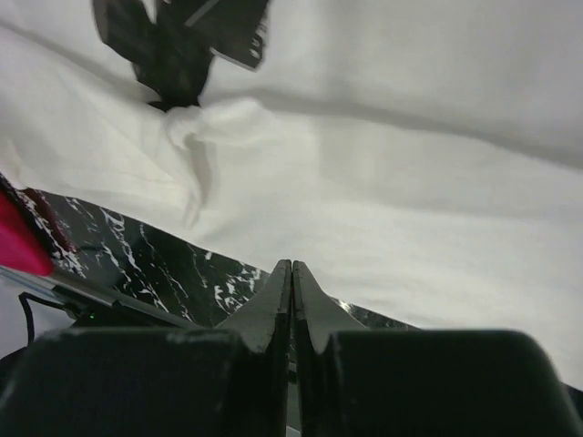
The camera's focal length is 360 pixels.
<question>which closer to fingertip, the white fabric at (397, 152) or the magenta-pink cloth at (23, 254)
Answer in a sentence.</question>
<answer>It's the white fabric that's closer.</answer>
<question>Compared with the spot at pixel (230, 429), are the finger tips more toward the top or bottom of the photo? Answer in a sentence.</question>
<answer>The finger tips are closer to the top edge than the spot at pixel (230, 429).</answer>
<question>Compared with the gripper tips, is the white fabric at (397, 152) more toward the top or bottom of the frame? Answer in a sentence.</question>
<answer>The white fabric at (397, 152) is closer to the top edge than the gripper tips.</answer>
